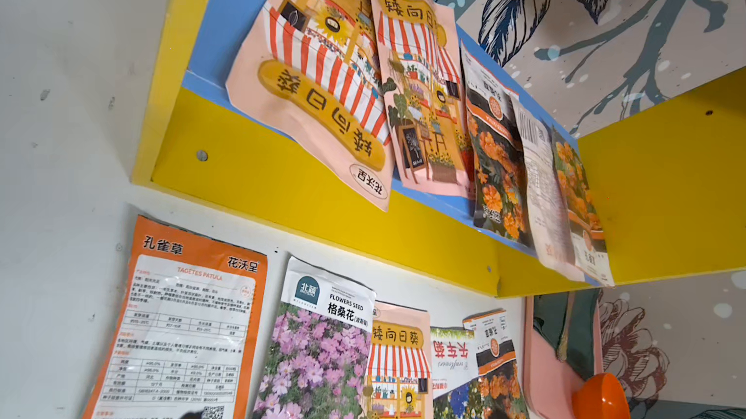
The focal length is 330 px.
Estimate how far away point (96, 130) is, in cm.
24.9
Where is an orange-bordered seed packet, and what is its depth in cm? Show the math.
Position in the image: (179, 367)
Edge pixels: (105, 364), (246, 408)
Size in the image = √((246 − 105)² + (408 − 364)²) = 148 px
Physical size ≈ 10.2 cm
Distance from the camera = focal length × physical size ÷ size in the image = 330 × 10.2 ÷ 148 = 22.7 cm
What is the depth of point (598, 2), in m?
0.469
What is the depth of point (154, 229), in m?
0.253
